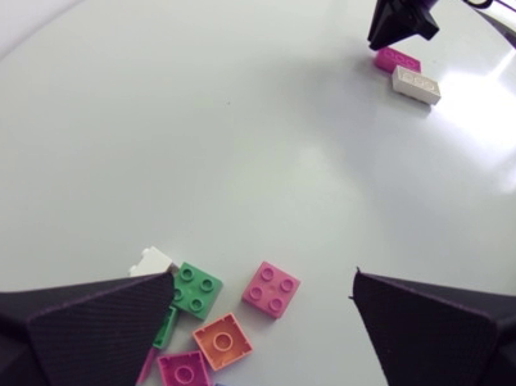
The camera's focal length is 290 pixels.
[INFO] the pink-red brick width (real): 3 cm.
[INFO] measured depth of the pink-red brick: 20 cm.
